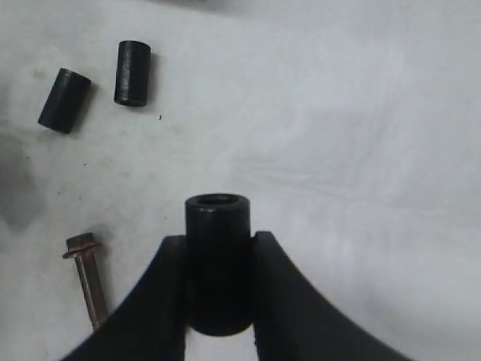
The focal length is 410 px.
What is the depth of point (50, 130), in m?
0.239
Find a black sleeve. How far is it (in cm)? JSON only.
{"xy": [219, 269], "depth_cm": 10.6}
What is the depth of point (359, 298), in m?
0.220
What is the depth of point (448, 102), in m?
0.227
